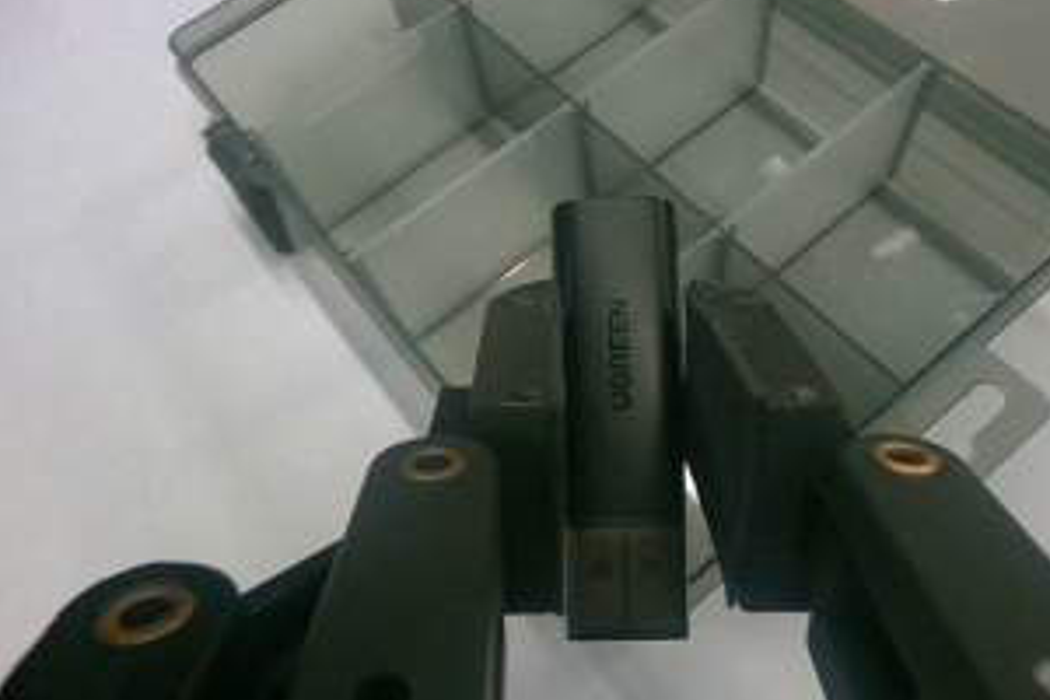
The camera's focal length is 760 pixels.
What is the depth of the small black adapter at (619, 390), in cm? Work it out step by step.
True size ≈ 6.2 cm
Endpoints: (614, 201), (626, 638)
Apparent size = √((626 - 614)² + (638 - 201)²) = 437 px
Distance = focal length · true size / apparent size = 760 · 6.2 / 437 = 10.8 cm
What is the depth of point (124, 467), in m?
0.198
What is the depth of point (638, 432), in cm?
10.1
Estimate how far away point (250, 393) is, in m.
0.202
